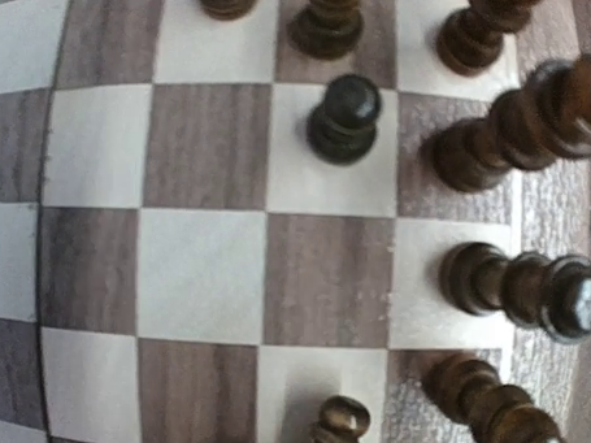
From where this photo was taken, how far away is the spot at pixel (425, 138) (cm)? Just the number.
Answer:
10.0
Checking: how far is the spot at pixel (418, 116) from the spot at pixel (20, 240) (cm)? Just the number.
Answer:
10.5
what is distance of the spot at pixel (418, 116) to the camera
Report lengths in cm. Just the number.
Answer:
10.0
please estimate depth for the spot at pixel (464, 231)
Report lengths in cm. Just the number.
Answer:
9.9
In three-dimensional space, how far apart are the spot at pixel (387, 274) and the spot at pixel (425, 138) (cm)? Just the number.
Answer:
3.3
